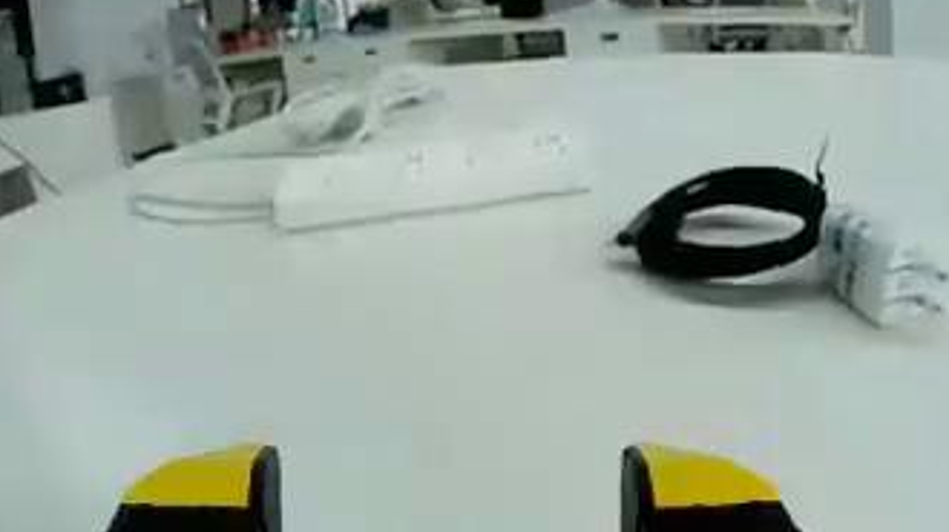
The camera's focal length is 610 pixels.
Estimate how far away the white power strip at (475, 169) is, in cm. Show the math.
True size: about 20.2 cm
Edge pixels: (277, 197), (585, 155)
Apparent size = sqrt((585 - 277)^2 + (197 - 155)^2) = 311 px
Depth = focal length * true size / apparent size = 610 * 20.2 / 311 = 39.6 cm
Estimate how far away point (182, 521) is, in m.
0.078
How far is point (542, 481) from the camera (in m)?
0.159
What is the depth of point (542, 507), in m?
0.149
